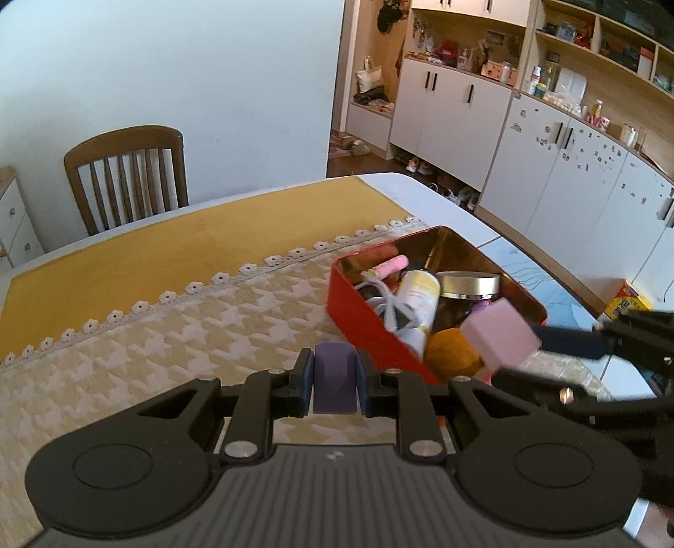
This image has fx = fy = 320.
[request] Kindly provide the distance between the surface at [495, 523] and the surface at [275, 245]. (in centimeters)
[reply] around 41.1 centimeters
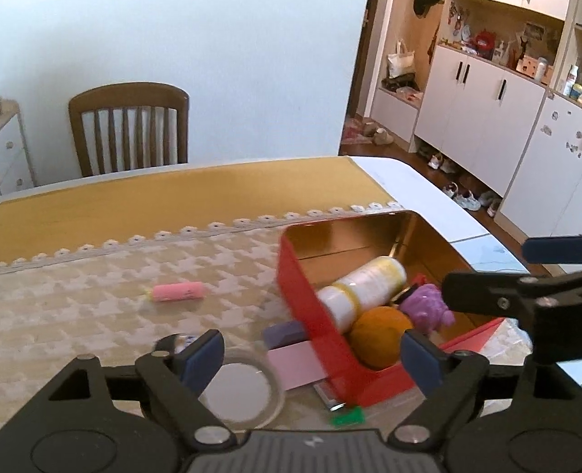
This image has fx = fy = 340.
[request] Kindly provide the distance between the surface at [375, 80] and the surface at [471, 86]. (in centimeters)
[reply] around 112.2 centimeters
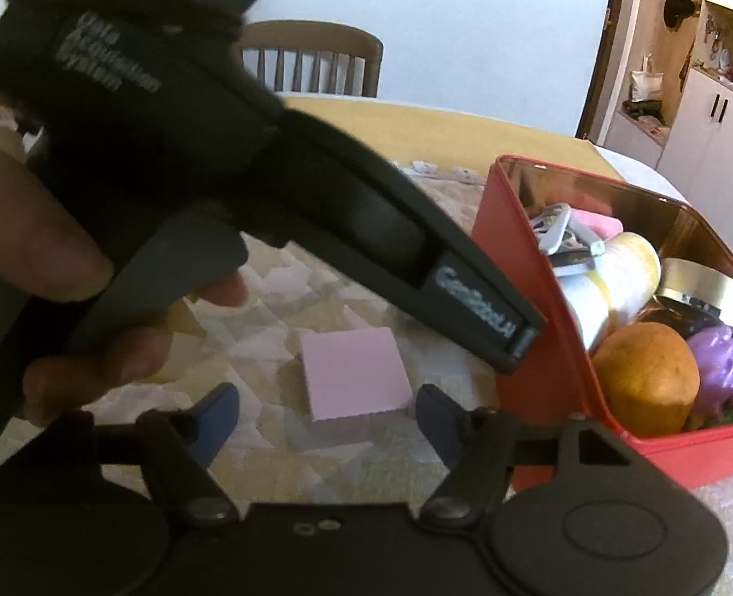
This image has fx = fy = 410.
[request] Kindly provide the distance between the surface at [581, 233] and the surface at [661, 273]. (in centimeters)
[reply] around 9.2 centimeters
